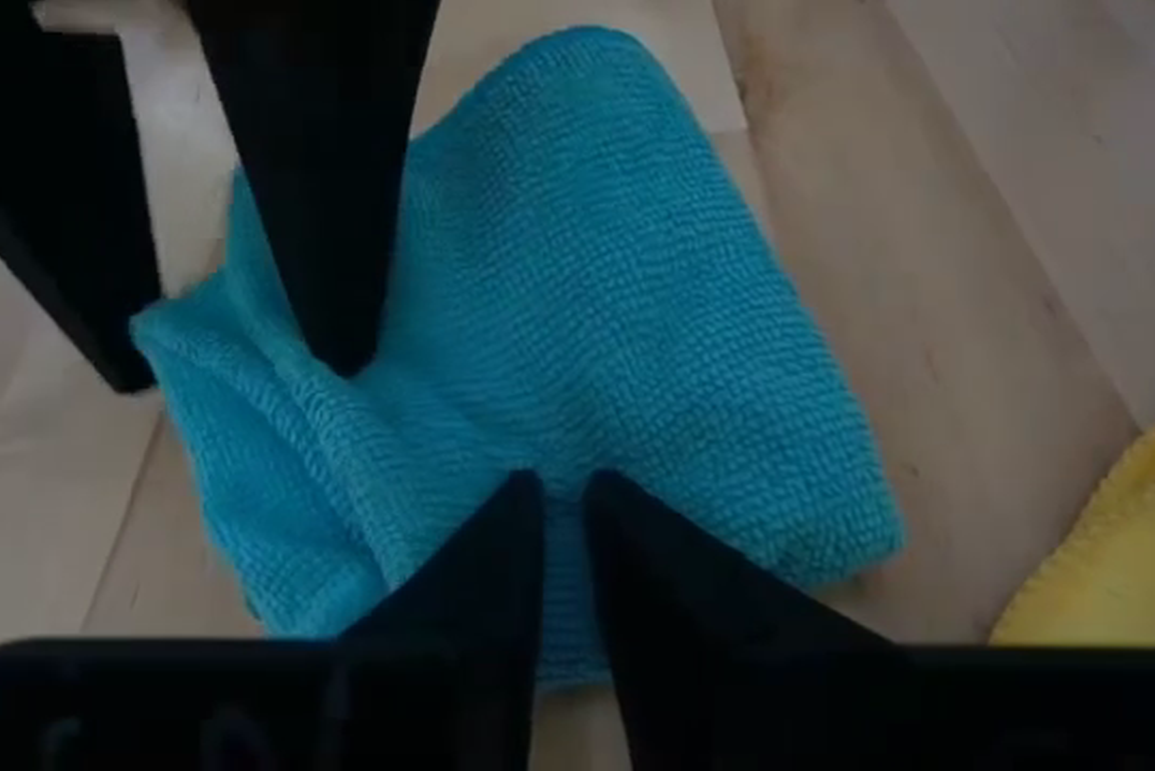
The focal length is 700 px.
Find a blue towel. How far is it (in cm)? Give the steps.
Position in the image: (552, 340)
Endpoints: (206, 525), (780, 267)
Size in pixels = √((780 - 206)² + (525 - 267)²) = 629 px
Physical size ≈ 10.5 cm
Depth = focal length × physical size / size in pixels = 700 × 10.5 / 629 = 11.7 cm
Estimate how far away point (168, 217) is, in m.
0.189
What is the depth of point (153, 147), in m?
0.211
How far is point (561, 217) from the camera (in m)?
0.124
